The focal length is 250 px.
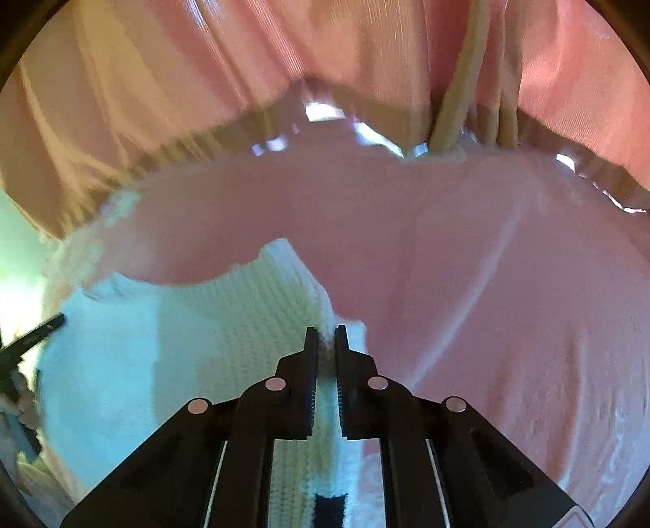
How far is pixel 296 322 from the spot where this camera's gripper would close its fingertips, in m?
0.027

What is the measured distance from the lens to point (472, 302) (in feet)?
0.540

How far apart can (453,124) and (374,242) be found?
226 mm

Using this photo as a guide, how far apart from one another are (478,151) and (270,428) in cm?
39.7

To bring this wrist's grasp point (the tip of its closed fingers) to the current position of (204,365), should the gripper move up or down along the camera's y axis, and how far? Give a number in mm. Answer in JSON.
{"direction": "down", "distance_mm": 30}

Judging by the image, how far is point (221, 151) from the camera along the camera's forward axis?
375 millimetres

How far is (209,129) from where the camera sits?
0.334 meters

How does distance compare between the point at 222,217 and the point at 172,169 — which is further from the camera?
the point at 172,169

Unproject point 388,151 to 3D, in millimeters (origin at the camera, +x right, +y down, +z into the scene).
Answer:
(87, -170, 311)

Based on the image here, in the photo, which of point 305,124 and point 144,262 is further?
point 305,124

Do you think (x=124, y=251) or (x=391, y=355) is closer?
(x=391, y=355)

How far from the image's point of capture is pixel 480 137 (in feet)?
0.955

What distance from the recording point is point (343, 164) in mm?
300

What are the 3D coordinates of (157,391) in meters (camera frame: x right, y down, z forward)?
(-0.134, 0.094, 0.149)

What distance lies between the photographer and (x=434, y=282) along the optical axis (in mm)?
181

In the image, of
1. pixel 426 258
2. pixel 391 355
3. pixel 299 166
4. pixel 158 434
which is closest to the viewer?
pixel 158 434

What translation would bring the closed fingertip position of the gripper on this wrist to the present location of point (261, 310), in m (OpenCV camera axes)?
(-0.045, -0.011, 0.034)

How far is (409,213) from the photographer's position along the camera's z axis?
23.0 cm

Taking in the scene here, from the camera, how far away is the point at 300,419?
66 millimetres

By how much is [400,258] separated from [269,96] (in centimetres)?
31.6

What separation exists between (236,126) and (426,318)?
389mm

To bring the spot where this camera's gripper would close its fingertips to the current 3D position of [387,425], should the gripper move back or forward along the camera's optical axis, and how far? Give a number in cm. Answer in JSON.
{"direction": "back", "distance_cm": 6.9}

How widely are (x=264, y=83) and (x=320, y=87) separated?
3.75 inches

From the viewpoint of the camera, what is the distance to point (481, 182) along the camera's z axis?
0.247 m

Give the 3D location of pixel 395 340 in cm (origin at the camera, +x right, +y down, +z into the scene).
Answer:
(4.7, 4.5, 16.0)

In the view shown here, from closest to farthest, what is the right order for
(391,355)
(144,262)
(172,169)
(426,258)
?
(391,355) → (426,258) → (144,262) → (172,169)

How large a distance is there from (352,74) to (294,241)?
269 mm
